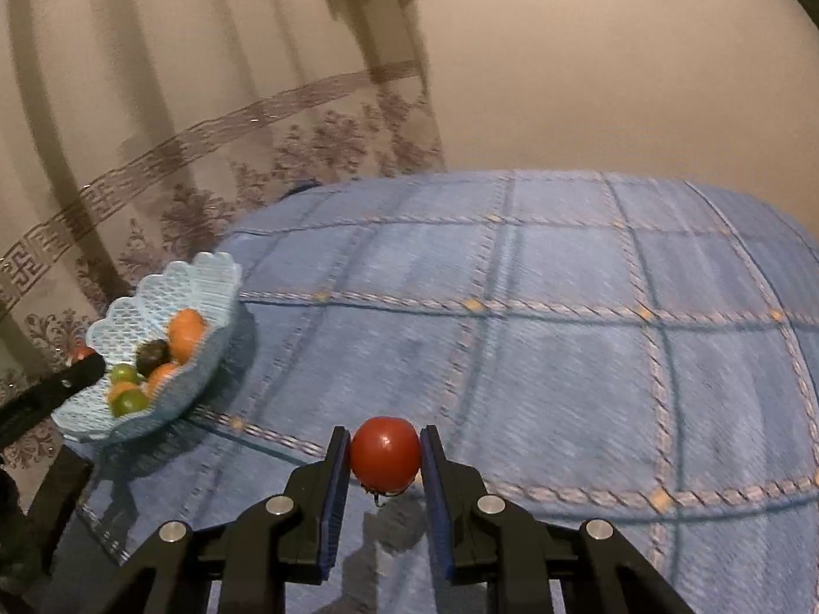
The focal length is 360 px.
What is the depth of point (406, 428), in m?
0.12
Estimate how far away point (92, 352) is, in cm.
18.7
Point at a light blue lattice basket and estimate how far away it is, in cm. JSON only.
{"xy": [205, 286], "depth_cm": 32.1}
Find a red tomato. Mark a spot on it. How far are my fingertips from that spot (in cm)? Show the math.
Where the fingertips would meet: at (388, 444), depth ≈ 12.9 cm
Red tomato: at (386, 446), depth ≈ 11.2 cm
Forward = object depth - fingertip depth = 11.2 - 12.9 = -1.7 cm
Right of the fingertips ≈ -0.1 cm
Down from the fingertips ≈ -0.4 cm
Total distance = √(forward² + right² + down²) = √((-1.7)² + (-0.1)² + (-0.4)²) = 1.7 cm
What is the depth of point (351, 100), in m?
0.61
